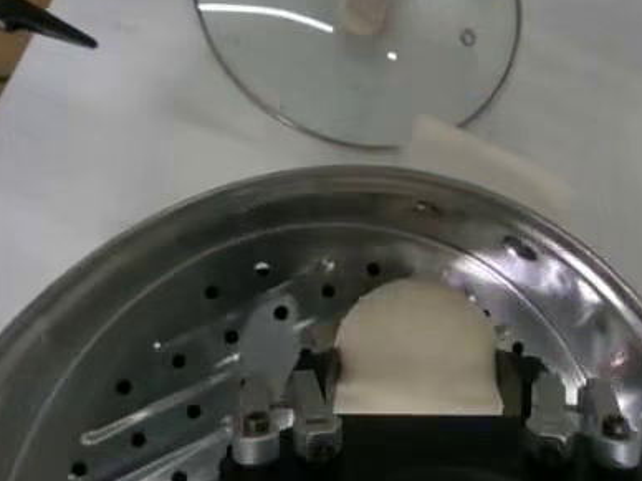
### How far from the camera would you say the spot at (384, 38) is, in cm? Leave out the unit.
44.8

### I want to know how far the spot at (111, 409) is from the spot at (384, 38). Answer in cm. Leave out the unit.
34.7

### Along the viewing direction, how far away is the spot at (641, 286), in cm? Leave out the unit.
43.3

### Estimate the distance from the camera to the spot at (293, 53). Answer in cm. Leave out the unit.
43.8

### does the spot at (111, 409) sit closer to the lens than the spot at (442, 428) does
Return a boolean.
false

